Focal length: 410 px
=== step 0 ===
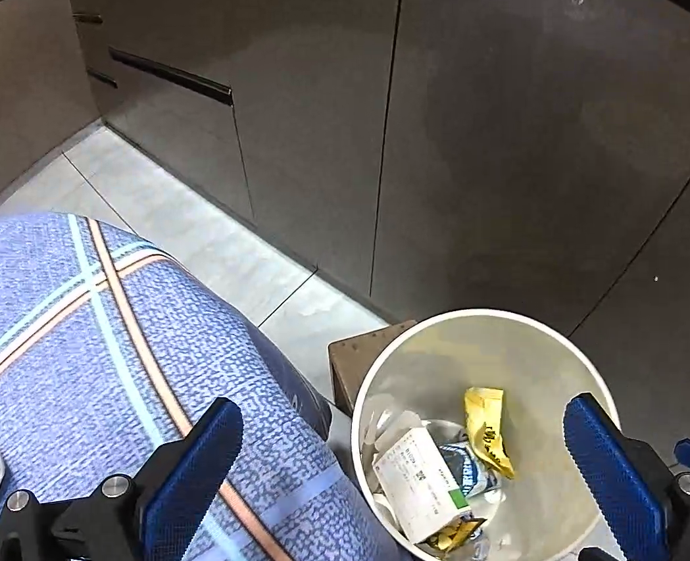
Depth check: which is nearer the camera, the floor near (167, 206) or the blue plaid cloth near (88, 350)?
The blue plaid cloth.
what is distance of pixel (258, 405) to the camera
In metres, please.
0.159 m.
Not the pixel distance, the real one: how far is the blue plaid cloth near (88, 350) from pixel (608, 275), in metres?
0.486 m.
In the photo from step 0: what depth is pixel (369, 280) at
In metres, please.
0.767 m.
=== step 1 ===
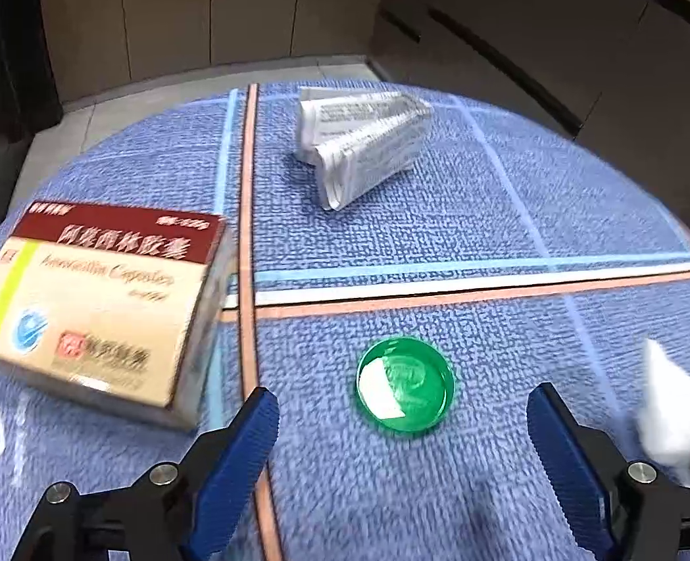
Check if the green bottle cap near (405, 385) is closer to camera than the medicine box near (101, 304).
No.
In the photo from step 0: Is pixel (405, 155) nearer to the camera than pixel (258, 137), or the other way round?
Pixel (405, 155).
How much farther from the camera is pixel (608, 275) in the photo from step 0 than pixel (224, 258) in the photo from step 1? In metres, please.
0.239 m.
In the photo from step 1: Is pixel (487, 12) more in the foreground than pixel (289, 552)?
No.
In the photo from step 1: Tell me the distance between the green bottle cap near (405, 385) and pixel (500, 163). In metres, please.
0.171 m.
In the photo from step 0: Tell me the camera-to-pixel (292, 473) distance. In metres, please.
0.142 m.
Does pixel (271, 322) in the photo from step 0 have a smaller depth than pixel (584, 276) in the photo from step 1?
No.
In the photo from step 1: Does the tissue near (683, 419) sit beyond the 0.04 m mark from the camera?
Yes.
